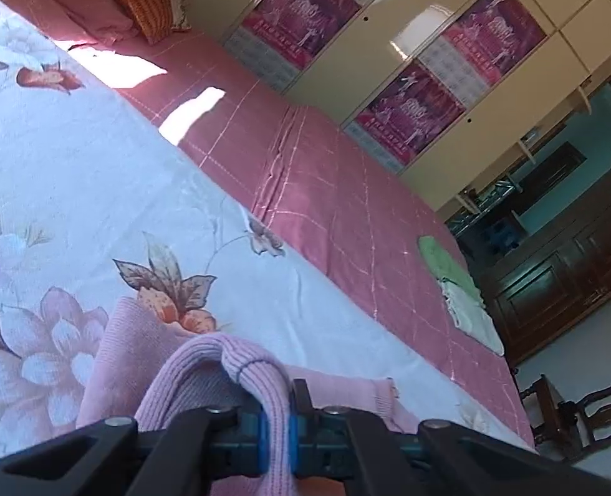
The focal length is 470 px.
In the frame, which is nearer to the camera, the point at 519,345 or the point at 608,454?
the point at 608,454

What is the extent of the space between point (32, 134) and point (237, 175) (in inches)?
32.83

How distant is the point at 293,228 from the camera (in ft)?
3.12

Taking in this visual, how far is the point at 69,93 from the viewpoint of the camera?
0.26 meters

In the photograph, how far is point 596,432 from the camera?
6.917 ft

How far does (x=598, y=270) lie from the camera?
102.78 inches

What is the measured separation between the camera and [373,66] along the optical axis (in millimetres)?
2104

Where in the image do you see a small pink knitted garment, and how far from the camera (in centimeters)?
(128, 361), 17.2 centimeters

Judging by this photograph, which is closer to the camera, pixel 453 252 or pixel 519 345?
pixel 453 252

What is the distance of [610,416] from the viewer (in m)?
2.07

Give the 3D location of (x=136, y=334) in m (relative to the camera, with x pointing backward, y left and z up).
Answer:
(-0.183, 0.070, -0.036)

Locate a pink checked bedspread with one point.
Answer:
(322, 180)

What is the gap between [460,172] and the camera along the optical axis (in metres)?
2.40

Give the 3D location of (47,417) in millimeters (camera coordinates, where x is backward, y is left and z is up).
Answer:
(-141, 92, -59)

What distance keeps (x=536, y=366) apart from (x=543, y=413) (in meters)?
0.65

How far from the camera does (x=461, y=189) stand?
8.076 ft

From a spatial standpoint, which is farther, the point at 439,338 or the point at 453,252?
the point at 453,252

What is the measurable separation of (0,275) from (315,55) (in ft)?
7.00

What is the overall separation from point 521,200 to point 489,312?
2818mm
